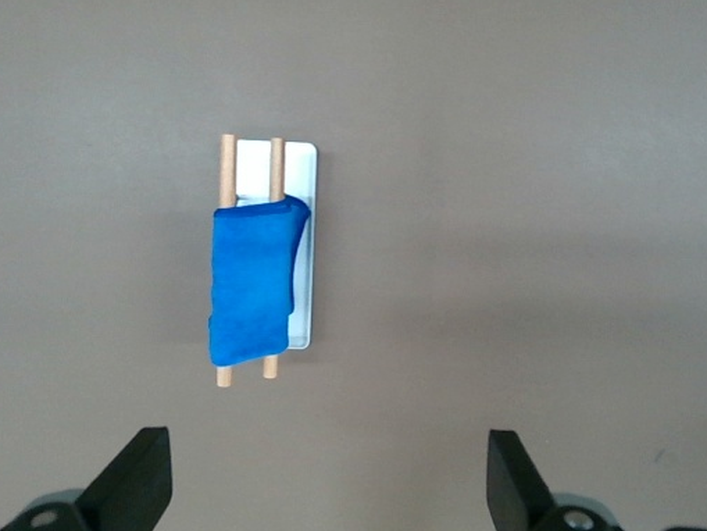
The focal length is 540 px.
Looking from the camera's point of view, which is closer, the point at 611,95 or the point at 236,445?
the point at 611,95

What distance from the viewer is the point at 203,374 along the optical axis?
0.655m

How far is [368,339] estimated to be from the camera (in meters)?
0.650

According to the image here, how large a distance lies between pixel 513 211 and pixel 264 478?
17.58 inches

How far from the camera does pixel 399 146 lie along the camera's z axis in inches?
24.30

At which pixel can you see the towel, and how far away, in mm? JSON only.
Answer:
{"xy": [250, 281], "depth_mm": 509}

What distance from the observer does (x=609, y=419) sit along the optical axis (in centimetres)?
66.6

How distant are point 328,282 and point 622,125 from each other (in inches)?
15.30

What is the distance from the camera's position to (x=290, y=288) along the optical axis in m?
0.545

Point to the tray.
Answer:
(306,198)

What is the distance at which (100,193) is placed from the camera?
0.624 m

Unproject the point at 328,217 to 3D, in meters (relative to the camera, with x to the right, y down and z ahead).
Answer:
(-0.029, -0.056, 0.628)

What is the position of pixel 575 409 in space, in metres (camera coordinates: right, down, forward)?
(0.276, 0.179, 0.664)

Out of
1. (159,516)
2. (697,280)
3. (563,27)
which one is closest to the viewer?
(159,516)

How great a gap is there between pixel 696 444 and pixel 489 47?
554 millimetres

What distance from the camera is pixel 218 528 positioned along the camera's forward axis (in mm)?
684

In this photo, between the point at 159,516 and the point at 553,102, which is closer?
the point at 159,516

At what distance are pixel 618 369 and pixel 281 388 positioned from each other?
16.36 inches

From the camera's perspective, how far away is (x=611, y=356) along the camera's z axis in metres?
0.654
